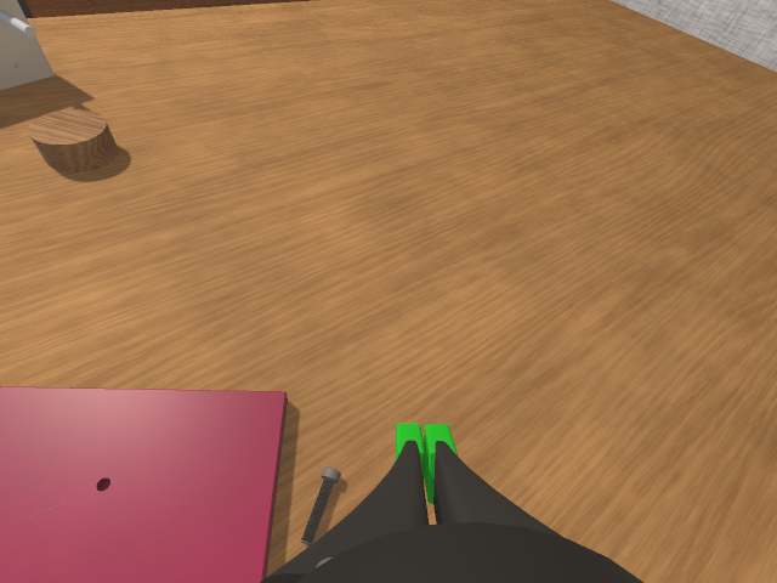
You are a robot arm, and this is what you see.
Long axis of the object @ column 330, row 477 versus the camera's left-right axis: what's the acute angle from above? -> 73°.
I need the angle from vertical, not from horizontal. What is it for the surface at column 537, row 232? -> 90°.
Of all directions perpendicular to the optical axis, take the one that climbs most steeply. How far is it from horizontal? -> 39°.
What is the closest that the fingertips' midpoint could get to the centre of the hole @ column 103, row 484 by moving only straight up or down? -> 11 cm.
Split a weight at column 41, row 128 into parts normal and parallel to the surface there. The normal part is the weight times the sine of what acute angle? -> 90°.
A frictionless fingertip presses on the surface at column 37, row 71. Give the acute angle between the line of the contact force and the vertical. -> 90°.
